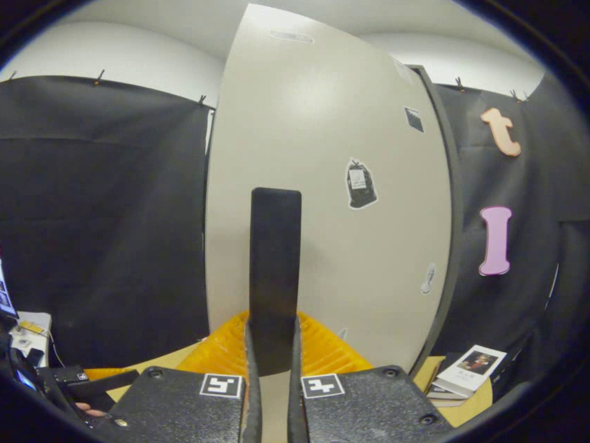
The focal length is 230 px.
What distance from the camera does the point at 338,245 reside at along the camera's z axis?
18.7 centimetres

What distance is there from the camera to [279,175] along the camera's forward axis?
15.9 centimetres

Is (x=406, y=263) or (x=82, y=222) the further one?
(x=82, y=222)

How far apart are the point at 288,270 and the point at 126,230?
33.57 inches

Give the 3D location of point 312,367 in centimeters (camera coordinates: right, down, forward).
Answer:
(0.9, 6.9, 7.5)

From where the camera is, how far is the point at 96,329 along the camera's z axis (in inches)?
19.50

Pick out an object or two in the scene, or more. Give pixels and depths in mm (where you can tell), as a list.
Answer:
- handle (274, 278): 116 mm
- books (469, 369)

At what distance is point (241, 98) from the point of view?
0.146 m

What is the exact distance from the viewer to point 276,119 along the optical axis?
15.7 centimetres

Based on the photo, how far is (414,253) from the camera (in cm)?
24.3

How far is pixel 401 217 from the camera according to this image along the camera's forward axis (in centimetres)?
22.8

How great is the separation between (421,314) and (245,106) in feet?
1.188

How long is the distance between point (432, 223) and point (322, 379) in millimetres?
276

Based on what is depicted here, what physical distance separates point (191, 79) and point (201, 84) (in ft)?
0.409

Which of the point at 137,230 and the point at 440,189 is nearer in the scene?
the point at 440,189

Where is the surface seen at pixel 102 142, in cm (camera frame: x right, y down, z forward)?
(-76.5, -38.3, 59.2)

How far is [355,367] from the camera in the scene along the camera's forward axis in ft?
0.231

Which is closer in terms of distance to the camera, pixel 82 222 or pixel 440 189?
pixel 440 189
